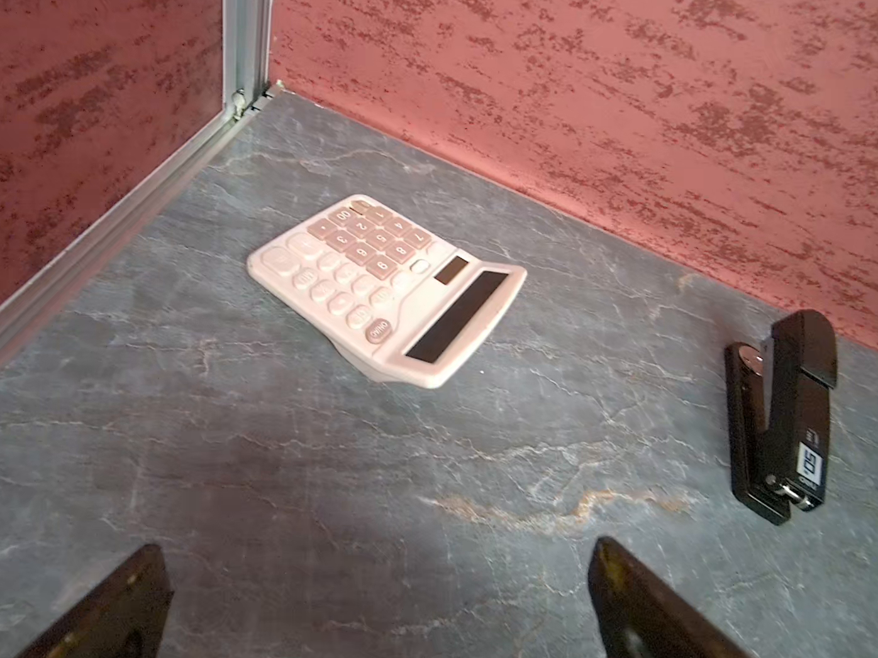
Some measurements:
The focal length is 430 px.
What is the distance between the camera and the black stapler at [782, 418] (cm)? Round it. 28 cm
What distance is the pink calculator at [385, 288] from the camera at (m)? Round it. 0.26 m
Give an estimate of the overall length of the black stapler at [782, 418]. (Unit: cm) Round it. 14 cm
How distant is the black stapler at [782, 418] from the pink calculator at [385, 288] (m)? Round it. 0.27 m
